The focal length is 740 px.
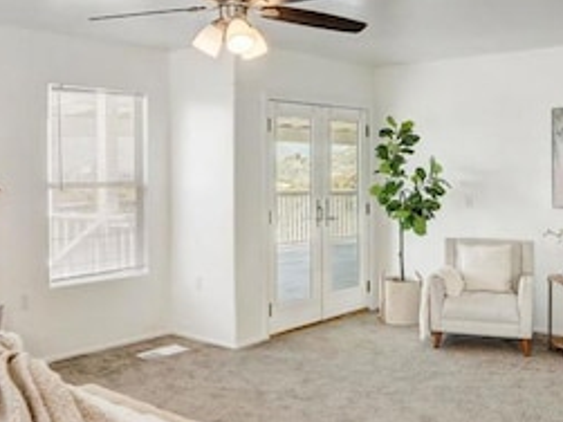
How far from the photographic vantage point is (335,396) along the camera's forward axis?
475 centimetres

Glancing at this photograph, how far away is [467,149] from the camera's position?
22.0 ft

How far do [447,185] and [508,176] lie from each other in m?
0.60

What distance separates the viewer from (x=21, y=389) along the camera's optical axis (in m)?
2.51

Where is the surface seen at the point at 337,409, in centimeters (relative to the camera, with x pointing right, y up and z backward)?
(34, -118, -450)

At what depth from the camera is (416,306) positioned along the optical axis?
674cm

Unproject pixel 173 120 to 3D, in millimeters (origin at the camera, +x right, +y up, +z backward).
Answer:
(-920, 792, -6376)

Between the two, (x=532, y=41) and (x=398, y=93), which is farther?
(x=398, y=93)

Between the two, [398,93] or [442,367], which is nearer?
[442,367]

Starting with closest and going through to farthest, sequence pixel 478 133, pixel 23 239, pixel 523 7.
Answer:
pixel 523 7 < pixel 23 239 < pixel 478 133

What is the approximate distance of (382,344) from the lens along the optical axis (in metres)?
6.08

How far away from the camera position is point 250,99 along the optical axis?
607 cm

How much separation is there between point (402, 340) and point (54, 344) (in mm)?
2766

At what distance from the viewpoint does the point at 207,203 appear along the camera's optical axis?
616 centimetres

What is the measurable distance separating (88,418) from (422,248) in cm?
520

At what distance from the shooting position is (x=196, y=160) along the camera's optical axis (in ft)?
20.4

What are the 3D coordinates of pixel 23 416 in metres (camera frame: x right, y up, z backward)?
(-0.75, -0.60, -2.23)

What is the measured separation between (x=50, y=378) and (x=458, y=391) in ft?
9.82

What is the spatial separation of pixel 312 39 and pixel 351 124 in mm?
1498

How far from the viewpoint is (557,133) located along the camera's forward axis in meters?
6.11

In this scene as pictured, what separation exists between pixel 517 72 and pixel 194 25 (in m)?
2.93

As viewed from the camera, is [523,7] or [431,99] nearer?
[523,7]

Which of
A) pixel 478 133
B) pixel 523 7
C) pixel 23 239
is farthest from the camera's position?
pixel 478 133
